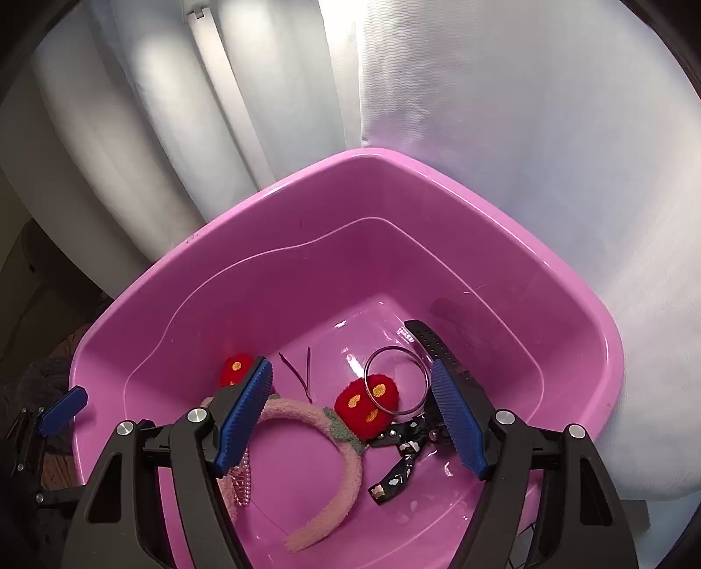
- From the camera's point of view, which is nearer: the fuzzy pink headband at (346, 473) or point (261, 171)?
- The fuzzy pink headband at (346, 473).
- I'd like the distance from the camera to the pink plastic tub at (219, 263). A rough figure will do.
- 20 cm.
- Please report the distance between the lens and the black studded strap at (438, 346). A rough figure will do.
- 24 cm.
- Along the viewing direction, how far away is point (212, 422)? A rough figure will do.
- 7 cm.
